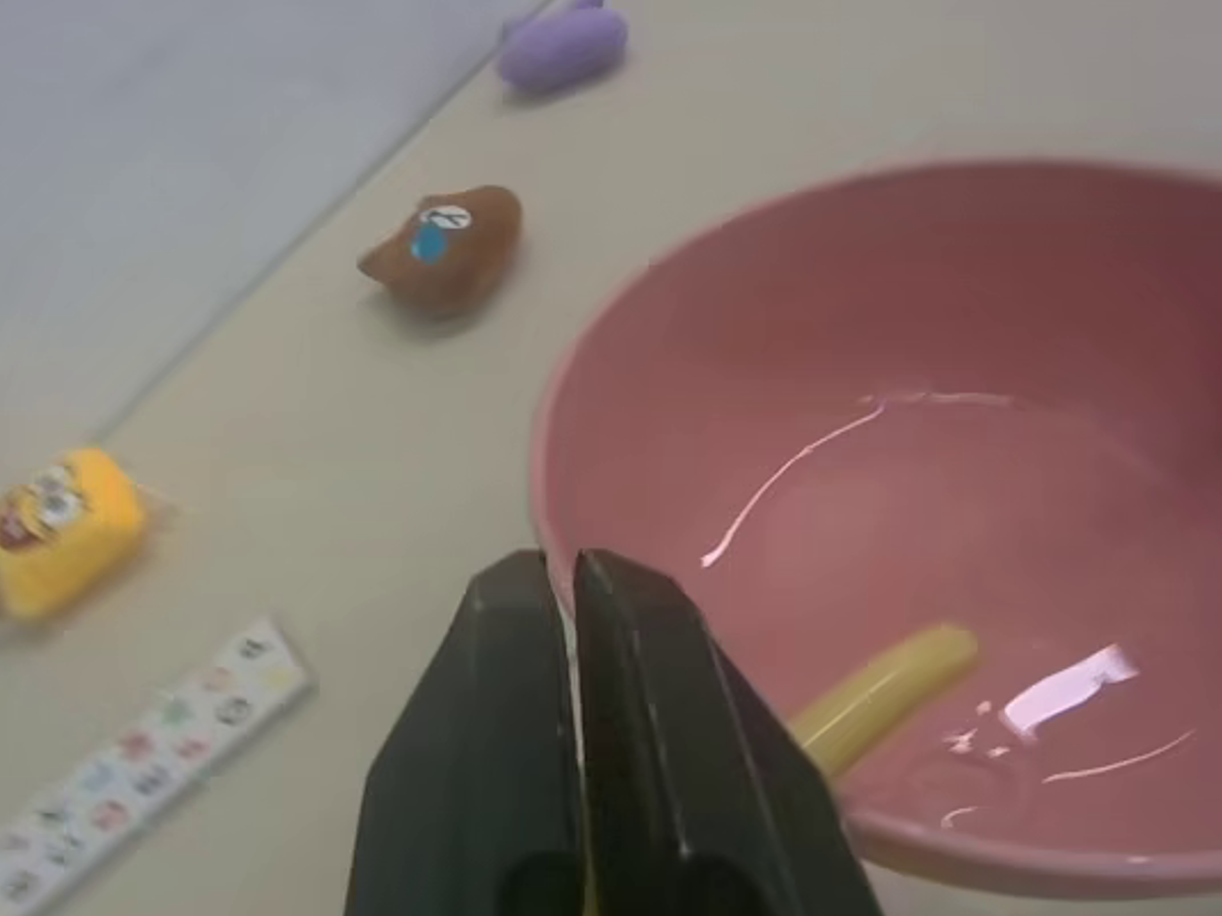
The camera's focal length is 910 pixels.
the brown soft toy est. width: 2.6 inches
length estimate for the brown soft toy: 3.7 inches
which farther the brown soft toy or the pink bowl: the brown soft toy
